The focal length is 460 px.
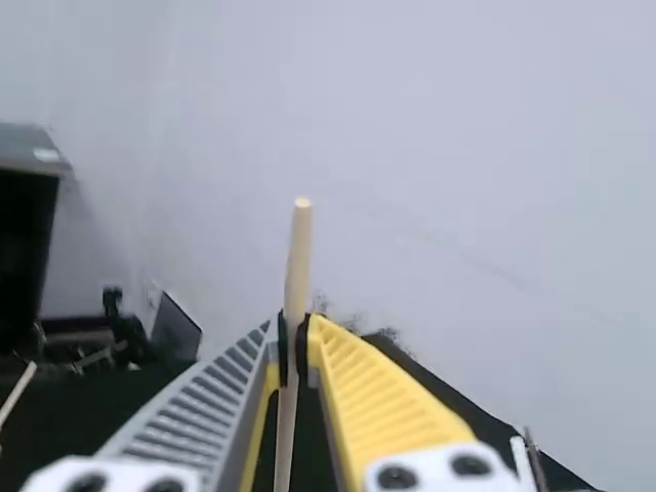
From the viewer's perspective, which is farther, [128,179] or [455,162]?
[128,179]

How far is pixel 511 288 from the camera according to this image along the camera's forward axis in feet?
2.485

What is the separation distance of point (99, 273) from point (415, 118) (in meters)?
1.446

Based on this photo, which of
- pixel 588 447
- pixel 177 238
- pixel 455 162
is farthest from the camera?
pixel 177 238

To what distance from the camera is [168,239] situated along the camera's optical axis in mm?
1590

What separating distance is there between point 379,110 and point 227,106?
55.2 centimetres

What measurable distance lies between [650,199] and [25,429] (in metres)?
0.798

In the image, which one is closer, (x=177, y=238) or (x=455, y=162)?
(x=455, y=162)

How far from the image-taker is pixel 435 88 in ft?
2.810

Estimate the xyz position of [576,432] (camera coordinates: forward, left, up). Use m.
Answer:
(0.684, -0.381, -0.281)

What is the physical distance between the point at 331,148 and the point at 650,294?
0.655 metres

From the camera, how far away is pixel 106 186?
171.8cm

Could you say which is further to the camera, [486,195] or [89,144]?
[89,144]

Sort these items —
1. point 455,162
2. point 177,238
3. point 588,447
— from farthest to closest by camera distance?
point 177,238
point 455,162
point 588,447

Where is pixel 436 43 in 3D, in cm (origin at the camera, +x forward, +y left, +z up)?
(85.4, -21.9, 36.0)

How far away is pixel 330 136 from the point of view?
3.443ft

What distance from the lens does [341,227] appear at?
1.026m

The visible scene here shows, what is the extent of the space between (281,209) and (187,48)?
68.9 cm

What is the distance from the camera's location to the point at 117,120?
5.421 feet

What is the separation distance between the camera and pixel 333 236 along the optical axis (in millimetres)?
1044

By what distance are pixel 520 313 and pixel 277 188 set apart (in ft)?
2.151

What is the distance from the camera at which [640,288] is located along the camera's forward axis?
2.061 feet

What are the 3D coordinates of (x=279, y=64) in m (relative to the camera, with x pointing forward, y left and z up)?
(1.167, 0.093, 0.441)
